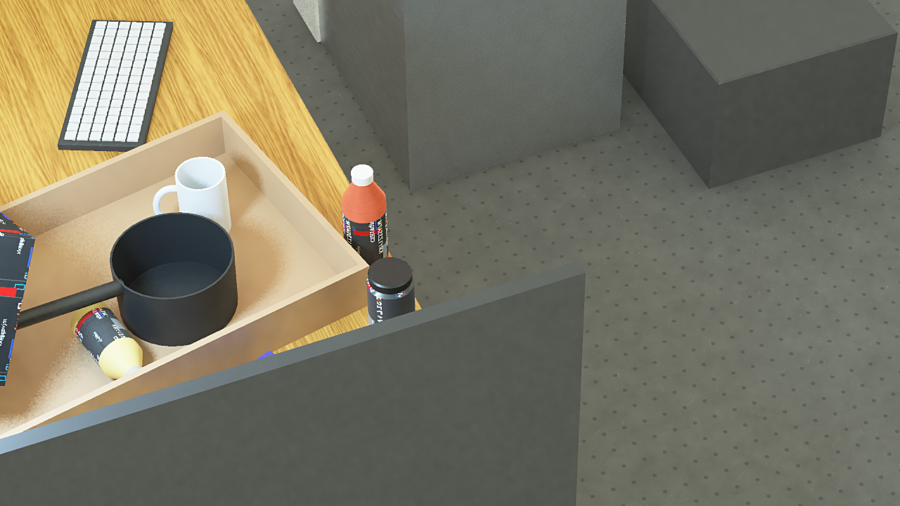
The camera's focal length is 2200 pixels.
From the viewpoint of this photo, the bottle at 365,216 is 3.03 m away.
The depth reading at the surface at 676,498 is 3.74 m.
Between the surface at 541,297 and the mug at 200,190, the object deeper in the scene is the mug at 200,190.
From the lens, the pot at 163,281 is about 3.09 m away.
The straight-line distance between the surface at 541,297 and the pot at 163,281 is 0.86 m.
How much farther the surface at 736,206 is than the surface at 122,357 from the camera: 1.33 m.
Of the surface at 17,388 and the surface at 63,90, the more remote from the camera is the surface at 63,90.
